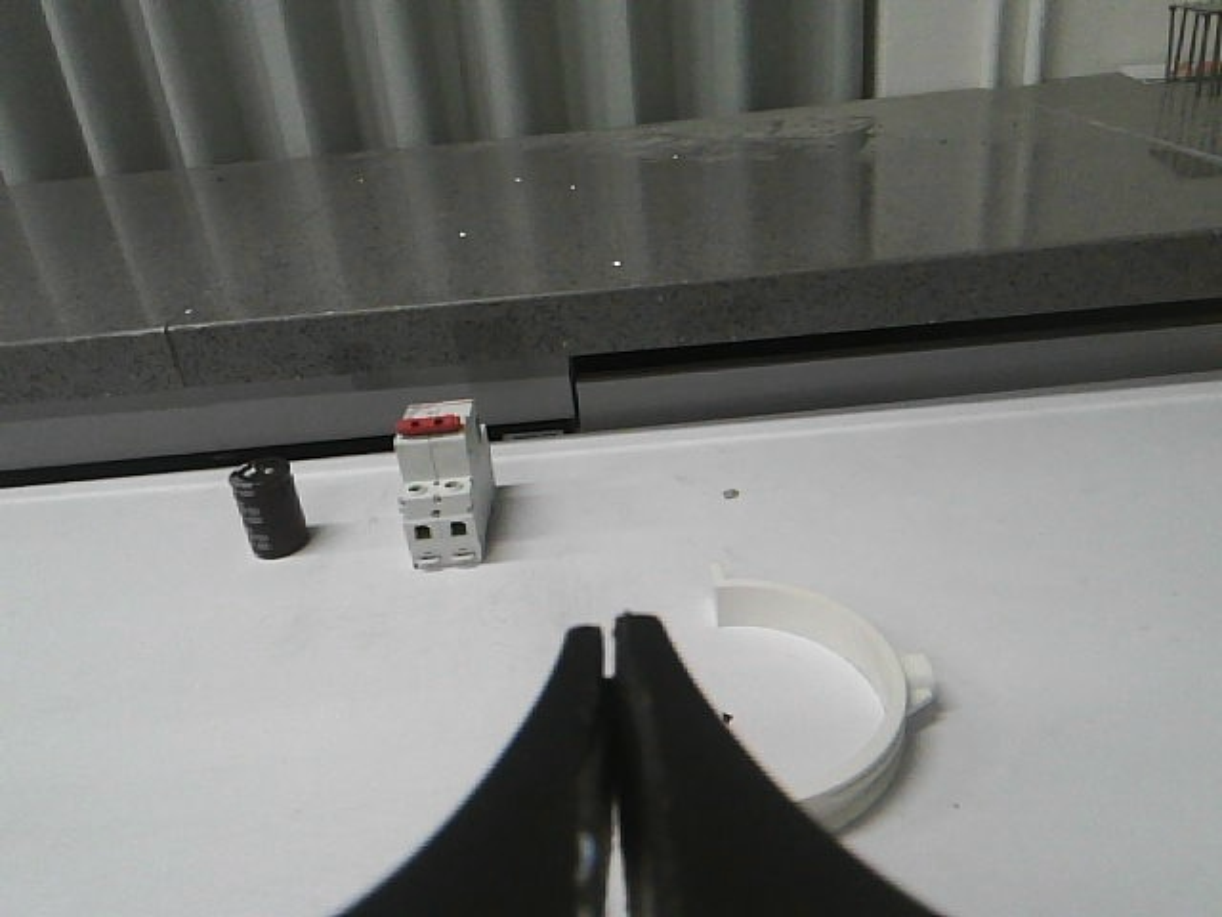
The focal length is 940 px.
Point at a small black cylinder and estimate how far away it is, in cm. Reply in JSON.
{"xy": [264, 491], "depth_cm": 47.8}
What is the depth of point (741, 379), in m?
0.577
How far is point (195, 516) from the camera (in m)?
0.546
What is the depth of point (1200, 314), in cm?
56.2
